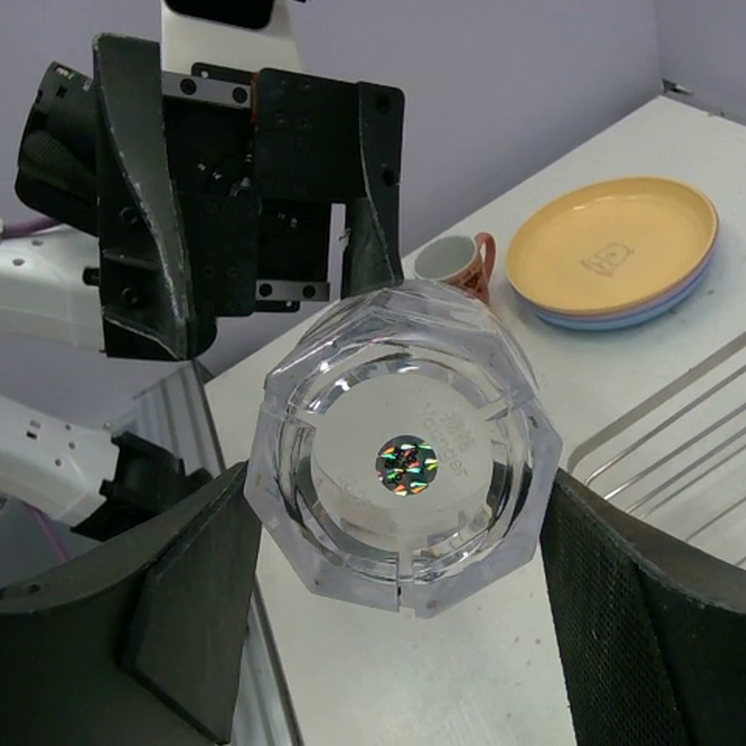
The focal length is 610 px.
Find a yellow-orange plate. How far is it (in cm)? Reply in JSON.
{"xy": [610, 247], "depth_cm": 61.3}
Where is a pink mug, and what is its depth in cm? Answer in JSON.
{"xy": [454, 260], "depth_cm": 61.1}
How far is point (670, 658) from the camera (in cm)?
7.1
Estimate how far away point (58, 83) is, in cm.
25.7
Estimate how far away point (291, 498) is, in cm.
12.2
